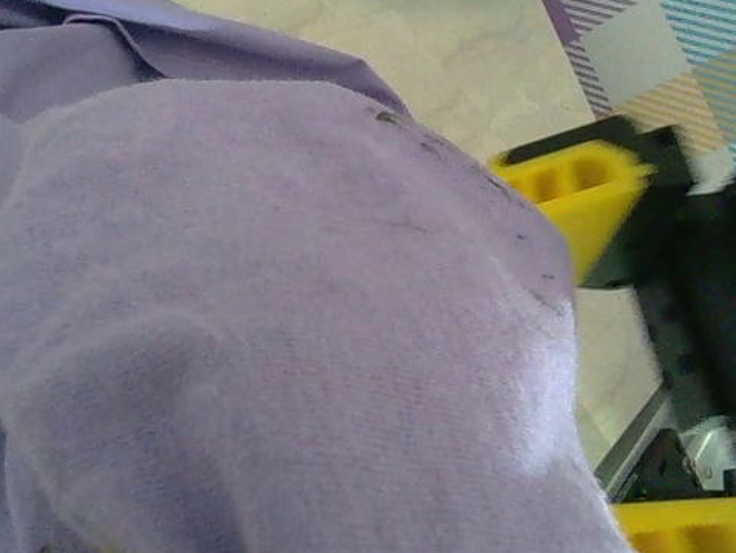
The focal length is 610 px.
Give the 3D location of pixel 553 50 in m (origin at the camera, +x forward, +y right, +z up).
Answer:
(0.607, 0.186, 0.228)

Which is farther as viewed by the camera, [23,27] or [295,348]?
[23,27]

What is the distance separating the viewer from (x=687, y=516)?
4.95 inches

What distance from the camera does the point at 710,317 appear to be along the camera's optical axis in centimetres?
16.4

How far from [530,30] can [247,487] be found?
2.008 ft

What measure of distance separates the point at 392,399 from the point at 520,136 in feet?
1.64

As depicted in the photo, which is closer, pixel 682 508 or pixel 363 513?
pixel 363 513

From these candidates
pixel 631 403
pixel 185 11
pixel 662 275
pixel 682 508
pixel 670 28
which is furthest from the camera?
pixel 670 28

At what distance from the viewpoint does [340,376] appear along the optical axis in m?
0.07

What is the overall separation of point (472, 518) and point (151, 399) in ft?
0.12

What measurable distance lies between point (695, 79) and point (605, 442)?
0.39m

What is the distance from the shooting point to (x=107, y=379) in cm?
6.8

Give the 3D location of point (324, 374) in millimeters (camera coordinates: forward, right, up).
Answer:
(66, -5, -11)

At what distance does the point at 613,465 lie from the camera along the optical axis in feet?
1.61

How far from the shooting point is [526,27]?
585mm

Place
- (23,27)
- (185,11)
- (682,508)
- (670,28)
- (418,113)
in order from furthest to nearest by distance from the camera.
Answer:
(670,28) > (418,113) > (185,11) > (23,27) > (682,508)

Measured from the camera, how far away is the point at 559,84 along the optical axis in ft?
1.96

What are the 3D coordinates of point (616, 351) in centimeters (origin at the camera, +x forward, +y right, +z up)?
(53.5, 21.5, -6.4)

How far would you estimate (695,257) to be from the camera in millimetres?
173

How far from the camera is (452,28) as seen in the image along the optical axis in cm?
50.4

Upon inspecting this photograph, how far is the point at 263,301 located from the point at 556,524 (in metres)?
0.04

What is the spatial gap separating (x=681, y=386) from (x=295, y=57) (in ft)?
0.81

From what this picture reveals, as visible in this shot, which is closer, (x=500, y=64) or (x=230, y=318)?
(x=230, y=318)
